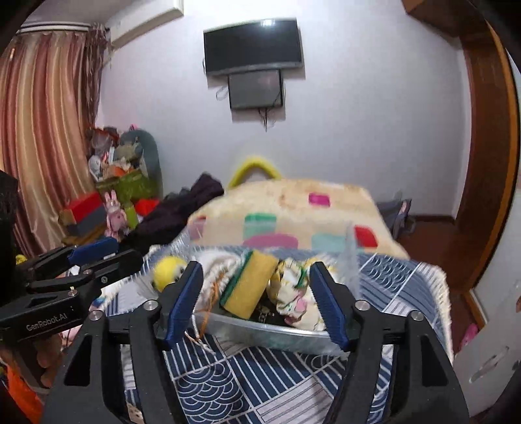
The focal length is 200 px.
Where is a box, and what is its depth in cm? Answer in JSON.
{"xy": [280, 336], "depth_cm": 15.9}
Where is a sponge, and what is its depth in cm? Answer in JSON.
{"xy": [249, 284], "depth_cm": 18.2}
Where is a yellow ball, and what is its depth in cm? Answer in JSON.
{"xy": [166, 269], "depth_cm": 20.4}
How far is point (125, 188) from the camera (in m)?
1.360
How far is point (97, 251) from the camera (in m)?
0.157
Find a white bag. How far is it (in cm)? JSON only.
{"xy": [217, 264], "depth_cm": 24.9}
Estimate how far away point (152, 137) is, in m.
1.544
